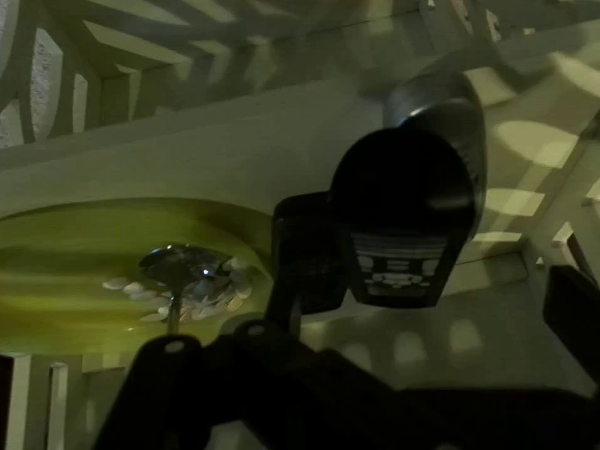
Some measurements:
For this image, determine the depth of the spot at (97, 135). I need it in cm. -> 19.4 centimeters
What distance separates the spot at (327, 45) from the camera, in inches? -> 20.6 inches
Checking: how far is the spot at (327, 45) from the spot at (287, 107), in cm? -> 37.6 centimeters
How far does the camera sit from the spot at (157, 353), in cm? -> 10.7 centimeters
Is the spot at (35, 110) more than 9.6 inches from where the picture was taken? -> yes
